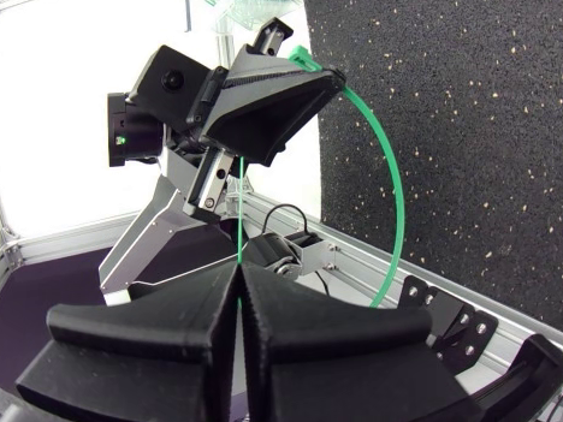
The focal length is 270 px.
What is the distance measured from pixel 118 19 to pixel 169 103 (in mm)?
662

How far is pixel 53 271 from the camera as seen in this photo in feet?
3.546

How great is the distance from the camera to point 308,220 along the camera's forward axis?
568 mm

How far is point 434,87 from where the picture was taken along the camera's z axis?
10.73 inches

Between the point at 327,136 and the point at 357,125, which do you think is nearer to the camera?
the point at 357,125

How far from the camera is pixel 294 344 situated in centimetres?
3.9

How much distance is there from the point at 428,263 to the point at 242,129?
12.82 inches

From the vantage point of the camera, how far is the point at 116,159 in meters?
0.203

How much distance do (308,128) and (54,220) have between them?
0.704 metres

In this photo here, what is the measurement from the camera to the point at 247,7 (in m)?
0.388

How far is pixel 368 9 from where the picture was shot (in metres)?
0.301

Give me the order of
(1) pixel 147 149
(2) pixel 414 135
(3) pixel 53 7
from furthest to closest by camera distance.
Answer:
(3) pixel 53 7, (2) pixel 414 135, (1) pixel 147 149

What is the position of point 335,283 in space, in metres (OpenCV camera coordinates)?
(0.117, 0.154, 0.567)

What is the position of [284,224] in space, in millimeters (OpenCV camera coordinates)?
(7, 30, 629)

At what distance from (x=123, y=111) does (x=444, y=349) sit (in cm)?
43.7

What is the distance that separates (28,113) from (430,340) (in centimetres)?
93.5

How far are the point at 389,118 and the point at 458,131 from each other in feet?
0.358

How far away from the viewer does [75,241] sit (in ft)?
1.913

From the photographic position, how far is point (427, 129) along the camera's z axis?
0.991 feet

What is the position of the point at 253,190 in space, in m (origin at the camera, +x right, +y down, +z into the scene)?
(-0.083, -0.060, 0.800)

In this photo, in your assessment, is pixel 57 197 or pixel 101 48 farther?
pixel 57 197

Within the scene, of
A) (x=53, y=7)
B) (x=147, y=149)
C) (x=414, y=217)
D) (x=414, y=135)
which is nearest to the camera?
(x=147, y=149)
